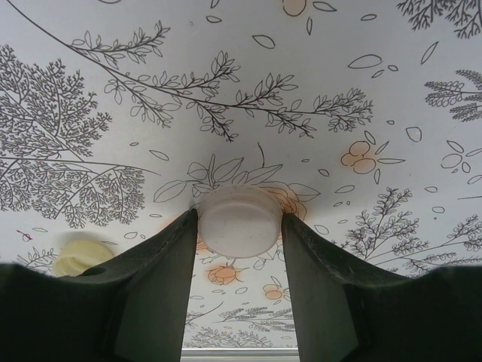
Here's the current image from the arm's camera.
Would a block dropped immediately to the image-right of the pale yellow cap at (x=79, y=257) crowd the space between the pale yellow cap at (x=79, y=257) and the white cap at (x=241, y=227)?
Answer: yes
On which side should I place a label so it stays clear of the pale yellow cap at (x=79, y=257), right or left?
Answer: right
